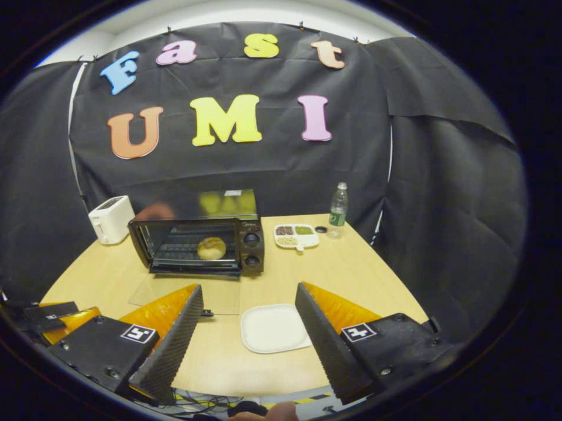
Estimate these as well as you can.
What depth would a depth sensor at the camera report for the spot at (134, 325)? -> 5 centimeters
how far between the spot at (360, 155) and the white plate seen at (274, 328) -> 104 centimeters
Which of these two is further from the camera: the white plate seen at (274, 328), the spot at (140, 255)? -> The spot at (140, 255)
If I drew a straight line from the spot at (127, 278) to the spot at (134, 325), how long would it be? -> 51 centimeters
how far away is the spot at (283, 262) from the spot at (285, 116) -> 82 centimeters
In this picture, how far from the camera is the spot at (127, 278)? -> 37 centimeters
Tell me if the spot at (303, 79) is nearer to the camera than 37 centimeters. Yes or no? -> No
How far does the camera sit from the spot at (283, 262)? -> 54 centimeters
